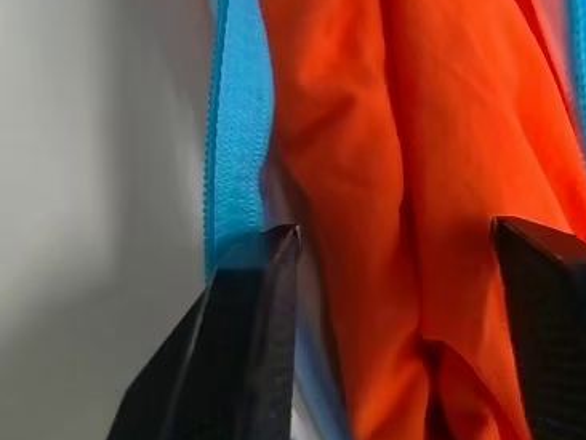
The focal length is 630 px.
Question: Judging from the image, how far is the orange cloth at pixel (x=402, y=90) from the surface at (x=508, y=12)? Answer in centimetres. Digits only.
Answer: 3.0

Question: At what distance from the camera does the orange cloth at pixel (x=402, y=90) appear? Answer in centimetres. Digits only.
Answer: 10.9

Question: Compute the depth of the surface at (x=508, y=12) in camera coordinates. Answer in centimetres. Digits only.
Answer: 11.8

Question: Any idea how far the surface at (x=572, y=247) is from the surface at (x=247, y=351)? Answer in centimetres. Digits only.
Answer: 4.5

